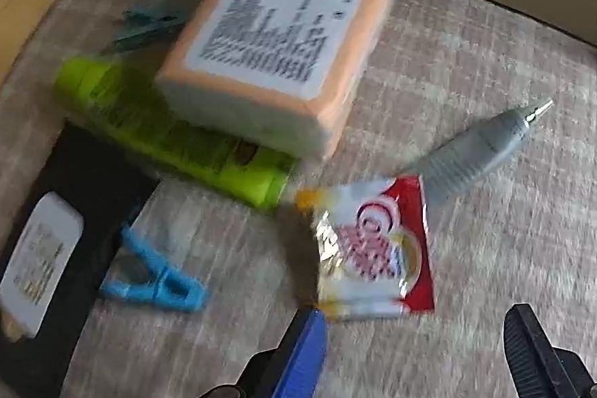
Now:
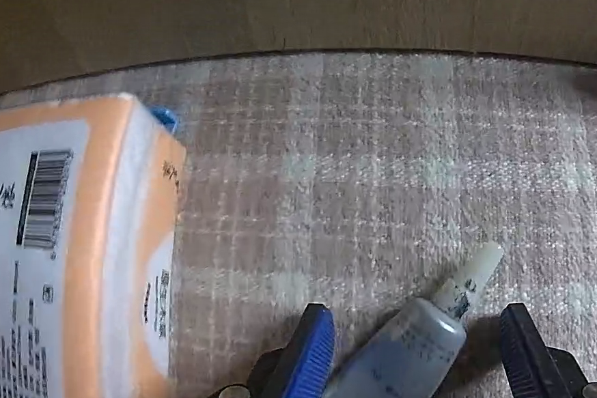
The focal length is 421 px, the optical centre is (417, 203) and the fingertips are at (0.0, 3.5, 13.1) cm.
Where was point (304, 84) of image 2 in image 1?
[457, 5]
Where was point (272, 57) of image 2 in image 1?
out of view
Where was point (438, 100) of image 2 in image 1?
[526, 37]
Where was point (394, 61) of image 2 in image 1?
[506, 12]
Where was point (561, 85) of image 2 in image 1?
[588, 54]
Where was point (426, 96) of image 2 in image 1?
[520, 34]
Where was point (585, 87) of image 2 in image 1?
out of view
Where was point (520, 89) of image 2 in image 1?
[567, 48]
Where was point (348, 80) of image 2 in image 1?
[481, 12]
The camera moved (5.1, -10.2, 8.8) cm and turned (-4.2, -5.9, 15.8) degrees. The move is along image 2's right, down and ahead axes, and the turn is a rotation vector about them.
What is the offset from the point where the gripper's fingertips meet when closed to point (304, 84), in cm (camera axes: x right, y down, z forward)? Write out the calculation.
Same point in image 1: (457, 5)
Lens distortion: noticeable, but triangulation still works here
With the camera's turn undone = (457, 5) rotated by (4.2, 5.9, -15.8) degrees = (440, -45)
Disparity in x = 440 - 304 = 136 px
Pixels from centre = 440 - 417 = 23 px
Depth = (focal length * move right - pixels from centre * move ahead) / disparity = (421 * 5.1 - 23 * 8.8) / 136 = (2147.1 - 202.4) / 136 = 1944.7 / 136 = 14.3 cm
Right of the camera: about -4.1 cm
Down from the camera: about -4.3 cm
From the fingertips = (right, down, depth) - fingertips = (-4.1, -4.3, 14.3) - (0.0, 3.5, 13.1) = (-4.1, -7.8, 1.2) cm
Between the fingers? no
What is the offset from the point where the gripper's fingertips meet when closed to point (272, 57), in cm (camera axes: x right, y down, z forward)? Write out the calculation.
Same point in image 1: out of view, so can't triangulate
Estimated depth: about 14.0 cm
Right of the camera: about -5.3 cm
Down from the camera: about -5.3 cm
From the fingertips = (right, down, depth) - fingertips = (-5.3, -5.3, 14.0) - (0.0, 3.5, 13.1) = (-5.3, -8.8, 0.9) cm
Between the fingers? no
